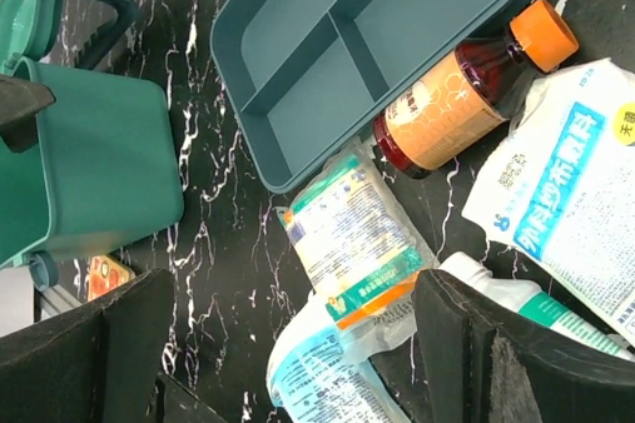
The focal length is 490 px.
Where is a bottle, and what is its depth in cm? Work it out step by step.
Pixel: (476, 88)
Edge pixels: (447, 56), (502, 121)
Span in the image = √((502 − 447)² + (121 − 56)²) = 85 px
True span ≈ 4.0 cm
Distance = focal length × true span ÷ span in the image = 490 × 4.0 ÷ 85 = 23.1 cm
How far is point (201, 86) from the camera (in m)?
0.45
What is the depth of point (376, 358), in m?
0.33
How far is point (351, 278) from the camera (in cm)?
30.8
